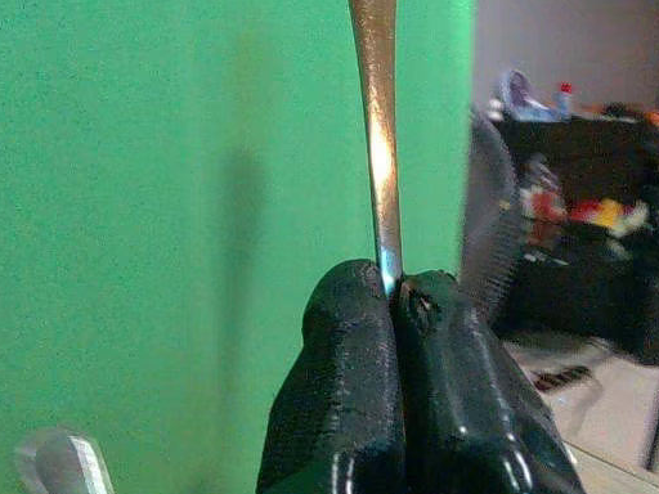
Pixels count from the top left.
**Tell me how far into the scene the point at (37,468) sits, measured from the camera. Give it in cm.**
17.3 cm.

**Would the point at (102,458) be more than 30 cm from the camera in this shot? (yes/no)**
No.

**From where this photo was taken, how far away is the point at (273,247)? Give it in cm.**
22.3 cm.

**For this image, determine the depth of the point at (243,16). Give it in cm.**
19.5 cm.

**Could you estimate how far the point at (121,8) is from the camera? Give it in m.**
0.168 m.

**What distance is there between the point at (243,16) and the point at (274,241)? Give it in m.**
0.088 m.

